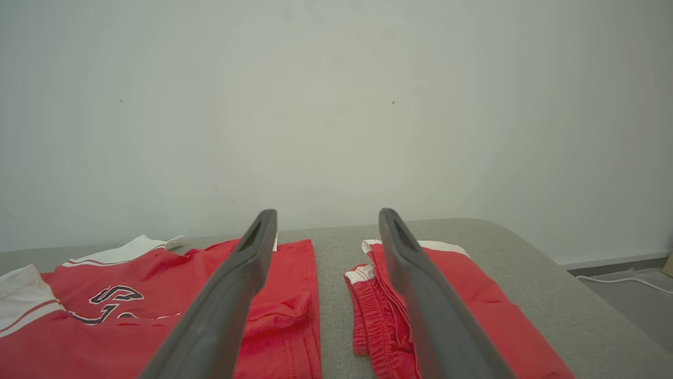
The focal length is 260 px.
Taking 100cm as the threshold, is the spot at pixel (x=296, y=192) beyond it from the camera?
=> No.
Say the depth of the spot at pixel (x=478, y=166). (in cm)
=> 59.2cm.
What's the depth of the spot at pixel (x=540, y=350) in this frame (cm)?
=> 19.7cm.
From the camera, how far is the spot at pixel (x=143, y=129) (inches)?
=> 20.7in.
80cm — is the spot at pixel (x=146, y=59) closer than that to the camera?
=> Yes.
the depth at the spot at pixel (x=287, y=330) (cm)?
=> 23.3cm.
